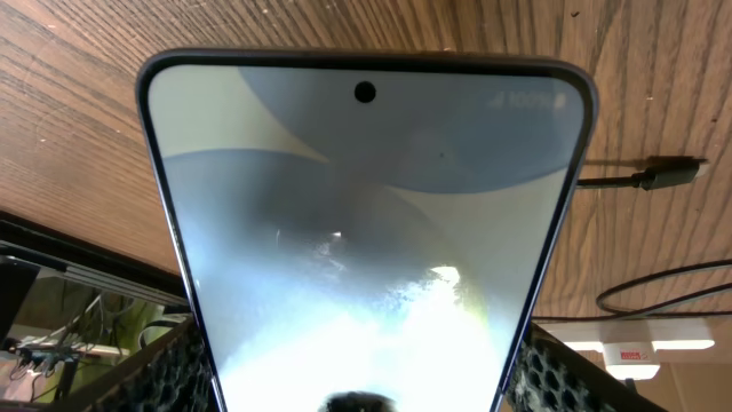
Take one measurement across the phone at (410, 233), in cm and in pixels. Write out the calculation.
Actual size ≈ 7.4 cm
Edge pixels: (170, 229), (554, 236)
Apparent size = √((554 - 170)² + (236 - 229)²) = 384 px
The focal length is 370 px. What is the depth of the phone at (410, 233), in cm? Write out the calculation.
Depth = focal length · actual size / apparent size = 370 · 7.4 / 384 = 7.1 cm
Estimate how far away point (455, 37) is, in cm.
11.9
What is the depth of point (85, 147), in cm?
18.5
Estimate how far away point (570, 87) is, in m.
0.06
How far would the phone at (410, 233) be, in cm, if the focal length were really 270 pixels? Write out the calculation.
Depth = focal length · actual size / apparent size = 270 · 7.4 / 384 = 5.2 cm
